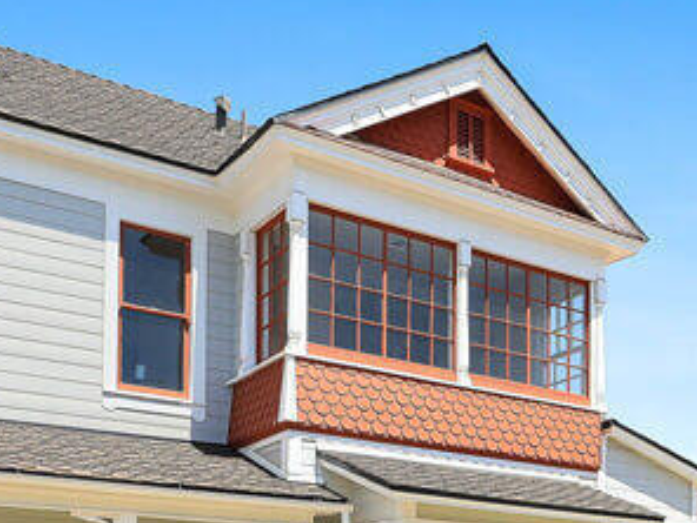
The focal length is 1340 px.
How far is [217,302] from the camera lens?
15.8 metres

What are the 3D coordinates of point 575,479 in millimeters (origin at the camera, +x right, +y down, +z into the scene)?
(2700, 2607, 15787)

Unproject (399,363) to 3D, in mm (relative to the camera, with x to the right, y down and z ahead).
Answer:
(571, 1142, 15085)

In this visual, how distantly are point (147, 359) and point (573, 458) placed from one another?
5.00 m

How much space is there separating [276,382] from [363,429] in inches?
40.6

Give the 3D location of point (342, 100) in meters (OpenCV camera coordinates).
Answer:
(-0.02, -1.73, 15.01)

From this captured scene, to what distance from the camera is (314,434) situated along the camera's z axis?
14.1 m

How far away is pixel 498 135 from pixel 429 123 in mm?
981

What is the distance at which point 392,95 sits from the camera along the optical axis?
15.4 metres

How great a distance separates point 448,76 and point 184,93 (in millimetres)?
4815

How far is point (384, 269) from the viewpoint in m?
15.2

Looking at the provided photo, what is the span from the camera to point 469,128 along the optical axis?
16.2m

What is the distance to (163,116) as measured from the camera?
1779 cm

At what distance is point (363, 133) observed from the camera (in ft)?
50.7

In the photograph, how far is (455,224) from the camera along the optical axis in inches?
615

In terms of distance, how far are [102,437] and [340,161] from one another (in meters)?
3.81

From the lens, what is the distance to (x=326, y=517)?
1436 cm

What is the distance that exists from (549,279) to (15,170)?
6055 mm
